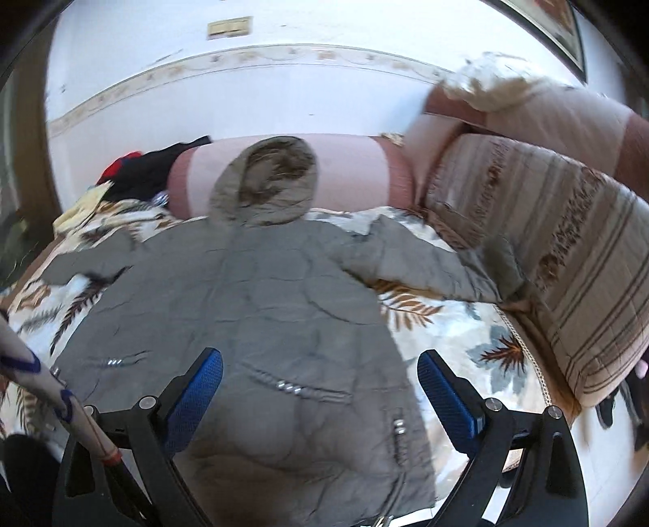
Give me the direct distance from the surface at (139, 230) to the surface at (534, 273). Measure in cm. Answer in a sentence.
Answer: The estimated distance from the surface at (534, 273) to the surface at (139, 230) is 99 cm.
closest to cam between the surface at (145, 317) and the surface at (419, 288)? Answer in a sentence.
Answer: In the comparison between the surface at (145, 317) and the surface at (419, 288), the closer to the camera is the surface at (145, 317).
How far away does the surface at (184, 198) sit from the point where this was shot, in cm? Answer in a sentence.
Answer: The surface at (184, 198) sits 67 cm from the camera.
What distance separates the surface at (246, 286) from the camera, in cm? Answer in a sentence.
Answer: In this image, the depth of the surface at (246, 286) is roughly 40 cm.
The surface at (262, 396) — depth, in cm? Answer in a sentence.
Answer: The surface at (262, 396) lies at roughly 25 cm from the camera.
Looking at this photo, what's the depth of the surface at (139, 230), in cm? Answer in a sentence.
Answer: Along the camera's viewing axis, the surface at (139, 230) is 59 cm out.
What's the depth to the surface at (534, 273), in cm? Answer in a sentence.
Answer: The surface at (534, 273) is at a depth of 35 cm.
